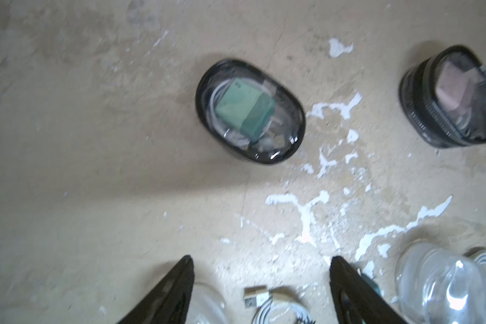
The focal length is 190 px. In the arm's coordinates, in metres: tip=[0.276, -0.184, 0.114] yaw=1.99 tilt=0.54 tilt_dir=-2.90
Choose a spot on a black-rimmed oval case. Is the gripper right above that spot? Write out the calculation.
Black-rimmed oval case: pixel (250, 111)
Spot straight below the gripper: (252, 219)
Error right in the picture: about -0.004 m
Error up in the picture: about 0.099 m
Picture right, in the arm's axes = (cos(yaw), sin(yaw)) = (cos(1.99), sin(1.99)) = (-0.407, 0.913)
Picture up, in the arm's axes = (-sin(yaw), cos(yaw)) = (-0.913, -0.407)
Move = error right * picture right + error up * picture up = -0.004 * (-0.407, 0.913) + 0.099 * (-0.913, -0.407) = (-0.089, -0.044) m
New position = tip + move = (0.276, -0.184) + (-0.089, -0.044) = (0.187, -0.228) m
Distance to move = sqrt((-0.089)^2 + (-0.044)^2) = 0.099 m
Lined up (within 0.02 m)? 0.099 >= 0.02, so no
